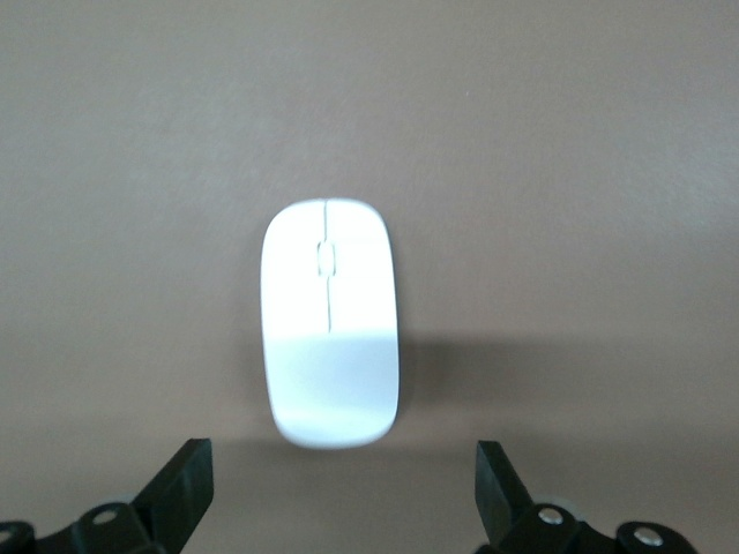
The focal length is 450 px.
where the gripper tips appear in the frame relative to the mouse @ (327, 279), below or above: below
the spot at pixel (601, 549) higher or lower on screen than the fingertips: lower
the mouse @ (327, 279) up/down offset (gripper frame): up by 6.0 centimetres
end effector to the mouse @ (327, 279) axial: 3.5 centimetres
